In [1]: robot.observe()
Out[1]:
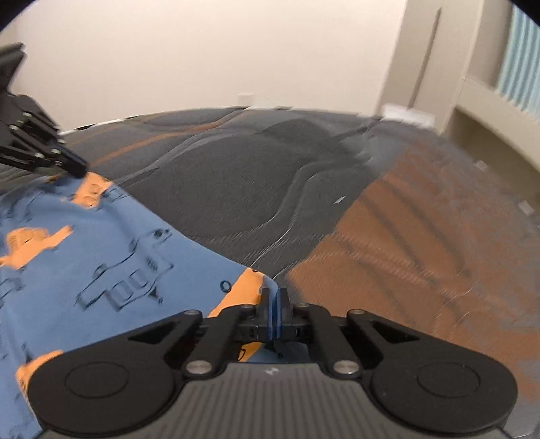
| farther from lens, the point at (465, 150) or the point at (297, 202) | The point at (465, 150). |
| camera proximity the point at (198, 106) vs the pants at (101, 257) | The pants at (101, 257). |
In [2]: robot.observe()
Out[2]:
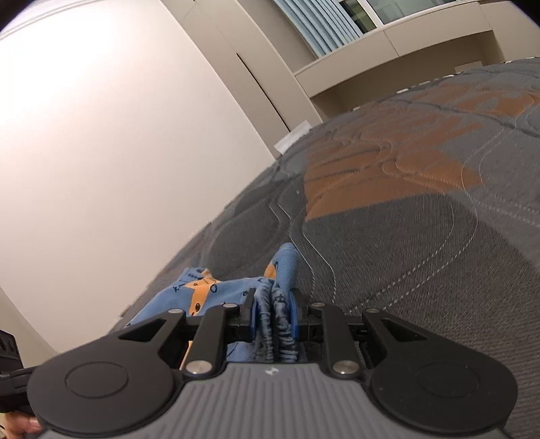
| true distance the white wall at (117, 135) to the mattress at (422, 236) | 1577 millimeters. |
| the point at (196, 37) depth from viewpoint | 1507 millimeters. |
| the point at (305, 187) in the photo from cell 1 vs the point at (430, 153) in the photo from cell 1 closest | The point at (305, 187) in the photo from cell 1. |
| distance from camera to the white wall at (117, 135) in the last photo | 1199 millimeters. |
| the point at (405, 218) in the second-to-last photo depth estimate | 265 millimeters. |
